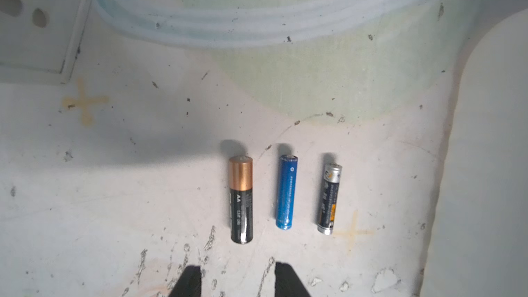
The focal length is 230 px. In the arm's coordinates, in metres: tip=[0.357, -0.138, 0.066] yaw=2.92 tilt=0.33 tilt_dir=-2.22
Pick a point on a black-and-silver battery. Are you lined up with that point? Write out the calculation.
Black-and-silver battery: at (332, 169)
Spot straight below the gripper: (228, 208)
Error right in the picture ≈ 0.064 m
Error up in the picture ≈ 0.020 m
Picture right, in the arm's axes = (cos(yaw), sin(yaw)) = (cos(2.92), sin(2.92)) = (-0.976, 0.220)
Picture up, in the arm's axes = (-sin(yaw), cos(yaw)) = (-0.220, -0.976)
Move = error right × picture right + error up × picture up = 0.064 × (-0.976, 0.220) + 0.020 × (-0.220, -0.976) = (-0.067, -0.005) m
Goal = tip + move = (0.357, -0.138) + (-0.067, -0.005) = (0.290, -0.143) m
Length of the move = √((-0.067)² + (-0.005)²) = 0.067 m
Lined up (within 0.02 m)? 0.067 ≥ 0.02, so no
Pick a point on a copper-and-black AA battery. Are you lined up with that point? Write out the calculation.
Copper-and-black AA battery: at (239, 163)
Spot straight below the gripper: (228, 208)
Error right in the picture ≈ 0.006 m
Error up in the picture ≈ 0.026 m
Picture right, in the arm's axes = (cos(yaw), sin(yaw)) = (cos(2.92), sin(2.92)) = (-0.976, 0.220)
Picture up, in the arm's axes = (-sin(yaw), cos(yaw)) = (-0.220, -0.976)
Move = error right × picture right + error up × picture up = 0.006 × (-0.976, 0.220) + 0.026 × (-0.220, -0.976) = (-0.012, -0.024) m
Goal = tip + move = (0.357, -0.138) + (-0.012, -0.024) = (0.345, -0.162) m
Length of the move = √((-0.012)² + (-0.024)²) = 0.027 m
Lined up (within 0.02 m)? 0.027 ≥ 0.02, so no
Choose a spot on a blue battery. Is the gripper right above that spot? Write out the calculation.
Blue battery: at (287, 160)
Spot straight below the gripper: (228, 208)
Error right in the picture ≈ 0.035 m
Error up in the picture ≈ 0.025 m
Picture right, in the arm's axes = (cos(yaw), sin(yaw)) = (cos(2.92), sin(2.92)) = (-0.976, 0.220)
Picture up, in the arm's axes = (-sin(yaw), cos(yaw)) = (-0.220, -0.976)
Move = error right × picture right + error up × picture up = 0.035 × (-0.976, 0.220) + 0.025 × (-0.220, -0.976) = (-0.040, -0.017) m
Goal = tip + move = (0.357, -0.138) + (-0.040, -0.017) = (0.317, -0.155) m
Length of the move = √((-0.040)² + (-0.017)²) = 0.043 m
Lined up (within 0.02 m)? 0.043 ≥ 0.02, so no
